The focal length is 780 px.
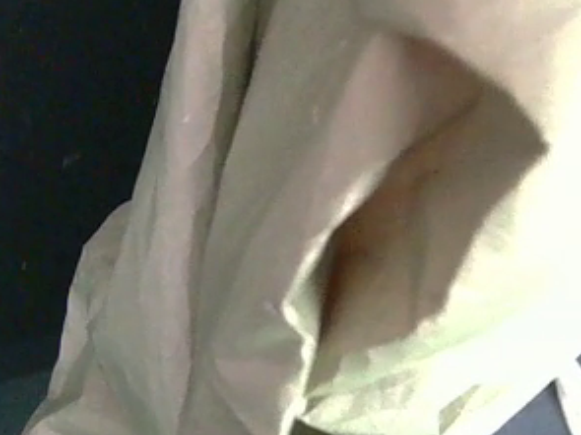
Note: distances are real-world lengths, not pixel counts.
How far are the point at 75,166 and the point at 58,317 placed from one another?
2.7 cm

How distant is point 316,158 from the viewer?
0.068 m

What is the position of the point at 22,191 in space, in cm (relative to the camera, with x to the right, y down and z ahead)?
(-4.4, -0.4, 12.3)

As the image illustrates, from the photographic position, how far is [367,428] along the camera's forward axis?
7.3cm

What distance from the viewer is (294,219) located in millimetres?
69

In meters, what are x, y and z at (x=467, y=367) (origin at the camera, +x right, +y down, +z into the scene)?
(0.016, 0.013, 0.072)

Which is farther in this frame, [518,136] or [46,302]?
[46,302]

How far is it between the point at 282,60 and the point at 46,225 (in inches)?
2.72

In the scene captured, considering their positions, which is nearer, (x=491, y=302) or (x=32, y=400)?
(x=491, y=302)

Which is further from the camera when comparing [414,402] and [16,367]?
[16,367]

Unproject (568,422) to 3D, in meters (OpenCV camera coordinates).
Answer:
(0.096, 0.072, 0.282)

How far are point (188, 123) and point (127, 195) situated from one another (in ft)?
0.204

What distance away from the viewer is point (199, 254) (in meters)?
0.079

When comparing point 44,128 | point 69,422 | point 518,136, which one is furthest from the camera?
point 44,128

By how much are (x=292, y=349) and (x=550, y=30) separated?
1.27 inches

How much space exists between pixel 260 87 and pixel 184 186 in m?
0.013

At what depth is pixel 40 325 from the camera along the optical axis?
0.131 metres

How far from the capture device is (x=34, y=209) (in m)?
0.126

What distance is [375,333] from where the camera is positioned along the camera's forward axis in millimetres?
68

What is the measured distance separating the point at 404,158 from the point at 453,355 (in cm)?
1.8

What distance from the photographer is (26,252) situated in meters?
0.126

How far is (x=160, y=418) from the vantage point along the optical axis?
0.078 m

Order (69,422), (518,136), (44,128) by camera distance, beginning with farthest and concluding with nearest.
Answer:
(44,128) > (69,422) > (518,136)
